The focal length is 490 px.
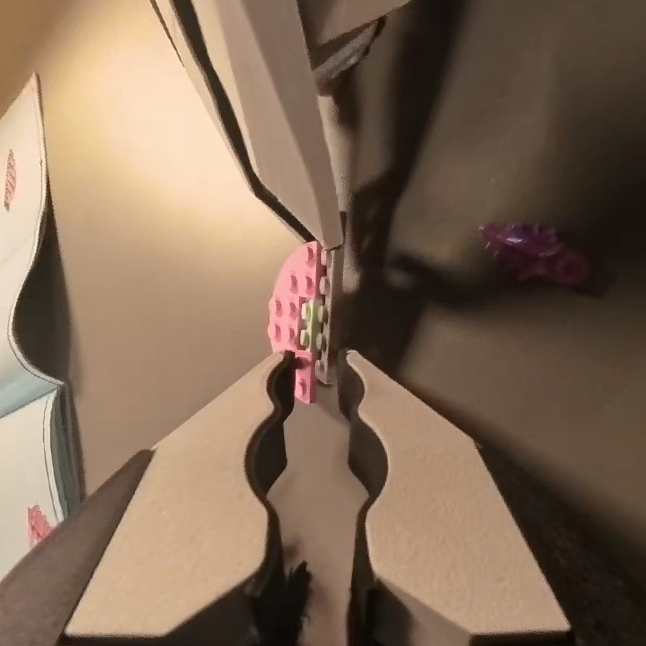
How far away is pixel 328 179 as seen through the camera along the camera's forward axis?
128 millimetres

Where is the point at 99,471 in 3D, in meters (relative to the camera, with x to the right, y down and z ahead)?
(-0.109, 0.074, 0.228)

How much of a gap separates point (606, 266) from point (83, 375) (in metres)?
0.230

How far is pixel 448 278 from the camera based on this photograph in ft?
0.459

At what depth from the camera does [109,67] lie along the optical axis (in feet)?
0.859

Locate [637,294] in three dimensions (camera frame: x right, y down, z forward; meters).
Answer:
(0.070, -0.005, 0.112)

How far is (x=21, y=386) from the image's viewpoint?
259 millimetres

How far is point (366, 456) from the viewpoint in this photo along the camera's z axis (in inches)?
4.06

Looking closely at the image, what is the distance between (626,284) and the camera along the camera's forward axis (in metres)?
0.114

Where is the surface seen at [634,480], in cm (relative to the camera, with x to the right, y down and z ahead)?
(6.9, 3.6, 10.5)

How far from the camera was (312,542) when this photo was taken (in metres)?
0.151

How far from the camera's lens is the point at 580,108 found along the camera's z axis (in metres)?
0.128

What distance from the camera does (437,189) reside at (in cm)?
14.7
